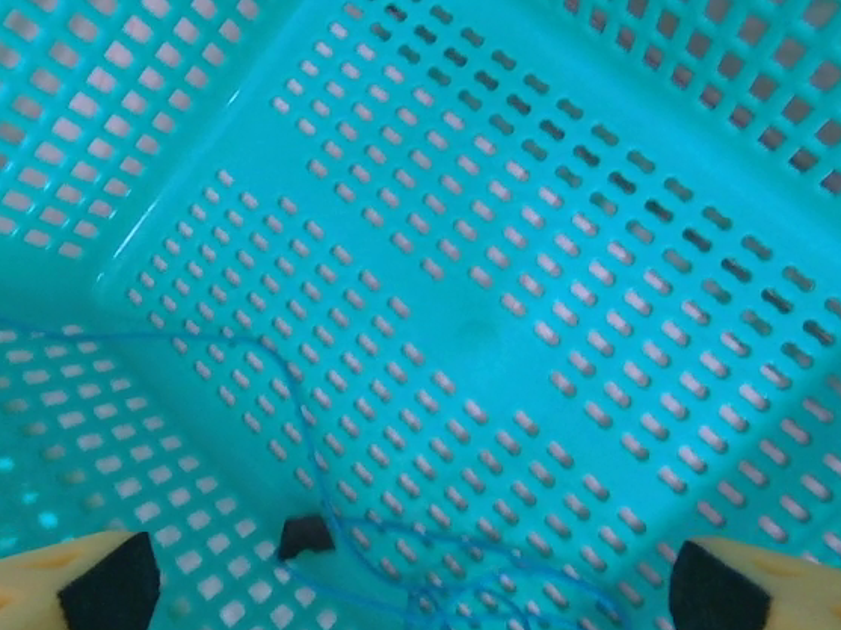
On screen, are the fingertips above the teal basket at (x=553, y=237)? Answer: no
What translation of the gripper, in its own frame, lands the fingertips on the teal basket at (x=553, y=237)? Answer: right by 0.048 meters, up by 0.016 meters, forward by 0.130 meters
